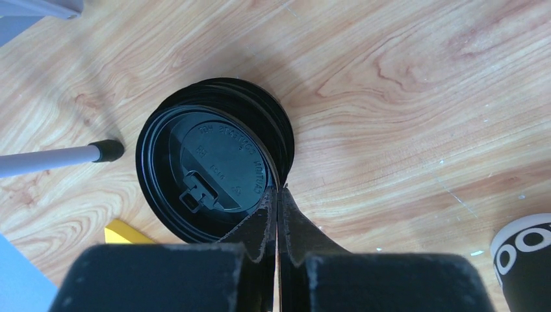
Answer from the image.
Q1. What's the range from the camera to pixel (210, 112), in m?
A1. 0.149 m

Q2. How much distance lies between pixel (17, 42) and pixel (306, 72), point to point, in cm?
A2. 24.5 cm

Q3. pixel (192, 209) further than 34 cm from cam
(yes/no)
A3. no

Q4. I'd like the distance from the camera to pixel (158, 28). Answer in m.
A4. 0.197 m

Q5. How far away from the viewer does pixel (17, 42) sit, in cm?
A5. 23.3 cm

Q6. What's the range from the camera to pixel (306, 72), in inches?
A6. 7.3 in

